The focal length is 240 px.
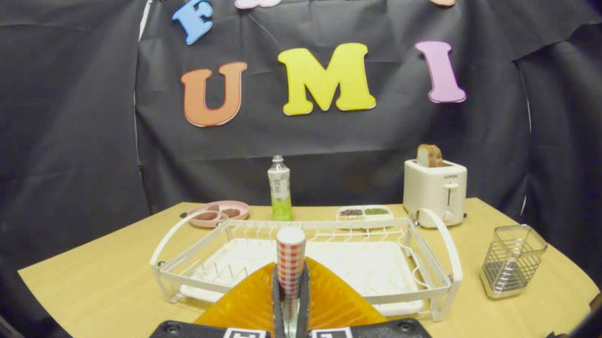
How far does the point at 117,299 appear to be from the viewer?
0.254 m

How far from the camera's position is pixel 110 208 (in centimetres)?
77.2

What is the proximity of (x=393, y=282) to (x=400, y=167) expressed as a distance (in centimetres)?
63.9

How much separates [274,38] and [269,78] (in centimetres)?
21.8

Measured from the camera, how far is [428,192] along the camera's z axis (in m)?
0.533

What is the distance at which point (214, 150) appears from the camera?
0.960 meters

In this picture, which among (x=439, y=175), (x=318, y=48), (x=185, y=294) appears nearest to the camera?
(x=185, y=294)

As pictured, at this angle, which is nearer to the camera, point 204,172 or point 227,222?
point 227,222

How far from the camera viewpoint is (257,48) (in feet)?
2.956

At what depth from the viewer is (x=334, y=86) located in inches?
35.01

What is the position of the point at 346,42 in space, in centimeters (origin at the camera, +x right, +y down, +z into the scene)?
(19.0, -59.0, 85.7)

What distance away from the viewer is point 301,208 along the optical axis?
851 mm

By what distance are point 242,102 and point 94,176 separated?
0.720 metres

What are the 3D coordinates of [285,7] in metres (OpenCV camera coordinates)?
(-0.062, -0.828, 0.859)

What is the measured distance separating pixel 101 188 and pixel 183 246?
0.591 metres

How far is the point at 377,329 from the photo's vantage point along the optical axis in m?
0.063

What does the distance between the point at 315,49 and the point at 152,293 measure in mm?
1031

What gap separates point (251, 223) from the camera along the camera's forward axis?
0.500 meters

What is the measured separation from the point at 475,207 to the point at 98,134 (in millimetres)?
1415

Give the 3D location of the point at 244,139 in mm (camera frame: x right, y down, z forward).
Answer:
(-225, -135, 948)

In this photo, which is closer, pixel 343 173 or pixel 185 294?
pixel 185 294

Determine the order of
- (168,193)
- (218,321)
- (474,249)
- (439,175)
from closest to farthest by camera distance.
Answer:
1. (218,321)
2. (474,249)
3. (439,175)
4. (168,193)

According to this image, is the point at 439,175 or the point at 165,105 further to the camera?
the point at 165,105
